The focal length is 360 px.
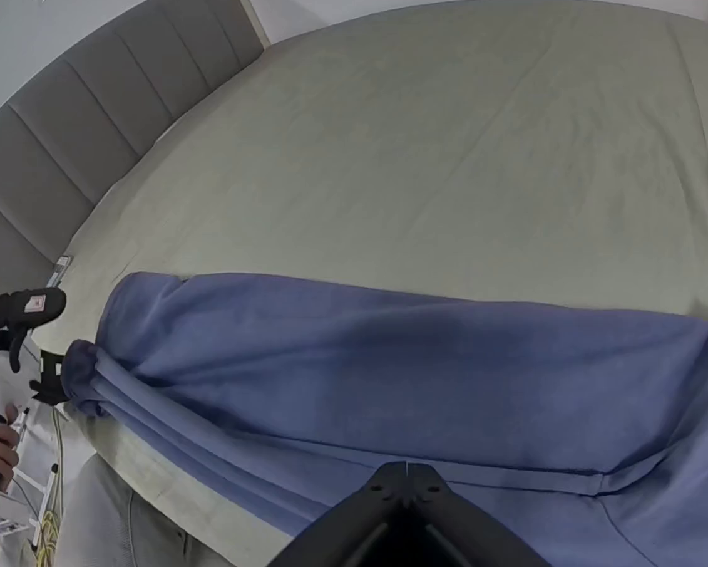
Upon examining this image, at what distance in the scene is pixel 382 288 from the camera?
24.1cm

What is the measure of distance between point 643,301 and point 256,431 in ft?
0.827

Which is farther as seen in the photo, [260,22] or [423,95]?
[260,22]

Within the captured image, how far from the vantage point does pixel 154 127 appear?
2.570ft

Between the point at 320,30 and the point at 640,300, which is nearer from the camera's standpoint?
the point at 640,300

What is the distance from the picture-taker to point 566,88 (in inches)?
12.74

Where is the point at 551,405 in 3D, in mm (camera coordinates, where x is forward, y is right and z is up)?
(151, 98, -60)

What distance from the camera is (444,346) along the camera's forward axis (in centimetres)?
19.1

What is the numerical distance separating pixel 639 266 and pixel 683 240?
0.164 feet

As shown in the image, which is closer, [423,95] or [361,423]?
[361,423]

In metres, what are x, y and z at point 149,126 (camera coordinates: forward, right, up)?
(0.770, -0.526, 0.401)

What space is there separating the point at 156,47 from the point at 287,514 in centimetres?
105.2

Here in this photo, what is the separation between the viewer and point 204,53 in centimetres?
85.7

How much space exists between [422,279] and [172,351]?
204 millimetres

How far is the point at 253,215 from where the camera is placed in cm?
35.8

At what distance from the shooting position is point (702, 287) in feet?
0.497

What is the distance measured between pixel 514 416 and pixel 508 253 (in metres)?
0.111

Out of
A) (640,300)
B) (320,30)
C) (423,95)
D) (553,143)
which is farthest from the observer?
(320,30)

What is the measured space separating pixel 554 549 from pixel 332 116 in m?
0.486

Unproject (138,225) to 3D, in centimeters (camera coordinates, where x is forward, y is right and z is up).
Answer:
(47.7, -32.4, 9.1)

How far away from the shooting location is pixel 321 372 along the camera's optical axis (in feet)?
0.687

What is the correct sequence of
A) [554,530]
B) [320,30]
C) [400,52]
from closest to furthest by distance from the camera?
[554,530]
[400,52]
[320,30]

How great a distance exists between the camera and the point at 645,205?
202 mm
